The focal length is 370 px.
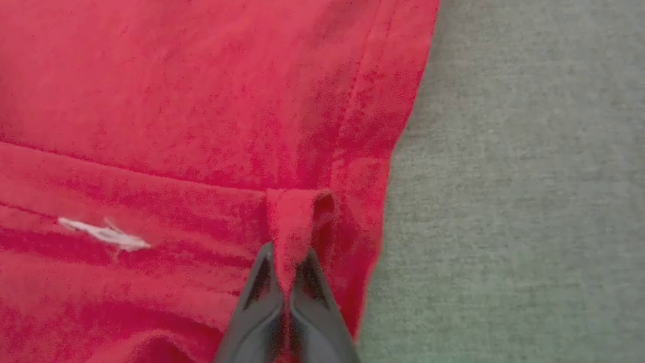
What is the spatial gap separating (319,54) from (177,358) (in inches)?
3.83

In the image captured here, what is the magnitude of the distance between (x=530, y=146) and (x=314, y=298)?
0.078m

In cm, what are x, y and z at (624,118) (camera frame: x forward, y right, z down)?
(11.5, 8.9, -1.8)

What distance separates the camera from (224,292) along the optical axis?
9.2 centimetres

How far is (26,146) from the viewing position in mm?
113

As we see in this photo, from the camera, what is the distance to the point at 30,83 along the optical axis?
0.409 feet

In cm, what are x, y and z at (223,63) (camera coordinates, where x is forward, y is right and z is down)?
(12.4, -3.4, -4.0)

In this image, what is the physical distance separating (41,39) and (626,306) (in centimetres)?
20.7

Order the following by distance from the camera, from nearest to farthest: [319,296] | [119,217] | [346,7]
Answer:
[319,296], [119,217], [346,7]

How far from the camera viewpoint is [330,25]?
123 mm

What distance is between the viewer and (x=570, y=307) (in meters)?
0.095

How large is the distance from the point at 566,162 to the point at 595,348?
0.163 feet

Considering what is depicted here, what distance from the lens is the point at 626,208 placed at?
0.105 meters

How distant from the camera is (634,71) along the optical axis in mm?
122

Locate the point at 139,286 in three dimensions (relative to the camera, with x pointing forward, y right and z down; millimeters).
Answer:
(93, -49, 28)

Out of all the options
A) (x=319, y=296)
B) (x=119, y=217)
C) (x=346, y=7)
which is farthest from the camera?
(x=346, y=7)

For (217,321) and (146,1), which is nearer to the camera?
(217,321)

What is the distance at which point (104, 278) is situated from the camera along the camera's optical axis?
0.307 feet

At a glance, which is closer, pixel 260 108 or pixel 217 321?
pixel 217 321

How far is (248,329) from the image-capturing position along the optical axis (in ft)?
0.222

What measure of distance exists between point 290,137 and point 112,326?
0.072 m

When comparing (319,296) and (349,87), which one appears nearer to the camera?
(319,296)

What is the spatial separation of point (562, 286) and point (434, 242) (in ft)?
0.110
